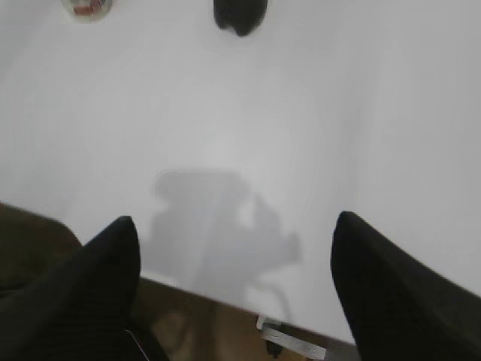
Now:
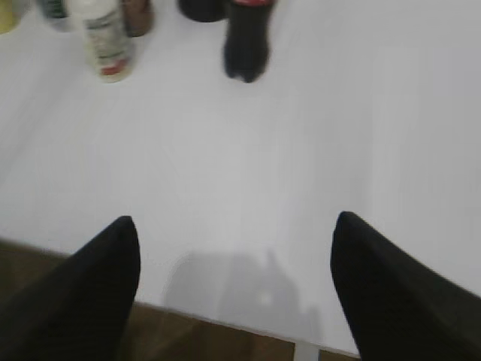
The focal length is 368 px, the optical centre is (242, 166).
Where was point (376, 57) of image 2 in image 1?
[441, 23]
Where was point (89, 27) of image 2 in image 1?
out of view
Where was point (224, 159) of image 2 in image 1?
[247, 116]
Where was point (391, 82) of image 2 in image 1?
[449, 57]
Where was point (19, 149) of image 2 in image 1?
[29, 64]
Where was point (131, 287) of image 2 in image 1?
on the gripper
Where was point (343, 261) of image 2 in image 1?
on the gripper
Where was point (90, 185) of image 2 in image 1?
[101, 120]
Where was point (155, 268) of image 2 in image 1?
[157, 223]
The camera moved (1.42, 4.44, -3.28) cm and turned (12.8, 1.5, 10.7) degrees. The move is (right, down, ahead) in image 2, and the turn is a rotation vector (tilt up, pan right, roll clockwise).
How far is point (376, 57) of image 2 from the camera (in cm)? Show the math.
Same point in image 1: (441, 23)
Lens distortion: small
Corrected for the turn = (441, 23) rotated by (-12.8, -1.5, -10.7) degrees = (396, 82)
Disparity in y = 82 - 57 = 25 px
Pixels from centre = 82 - 166 = -84 px
Depth = (focal length * move down - pixels from centre * move ahead) / disparity = (368 * 4.44 - (-84) * (-3.28)) / 25 = (1633.92 - 275.52) / 25 = 1358.4 / 25 = 54.3 cm
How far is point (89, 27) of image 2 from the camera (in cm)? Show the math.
Same point in image 1: out of view, so can't triangulate
Depth ~ 40.1 cm
